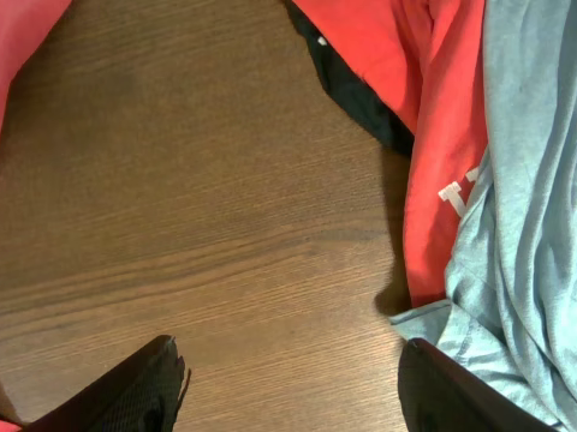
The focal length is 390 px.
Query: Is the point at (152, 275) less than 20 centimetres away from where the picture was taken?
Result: No.
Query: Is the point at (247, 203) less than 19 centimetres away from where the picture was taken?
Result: No.
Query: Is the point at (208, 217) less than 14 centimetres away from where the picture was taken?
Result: No.
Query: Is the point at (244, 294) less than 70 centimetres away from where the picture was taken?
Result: Yes.
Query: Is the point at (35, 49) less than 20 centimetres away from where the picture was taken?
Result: No.
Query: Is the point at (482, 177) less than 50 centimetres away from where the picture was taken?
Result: Yes.
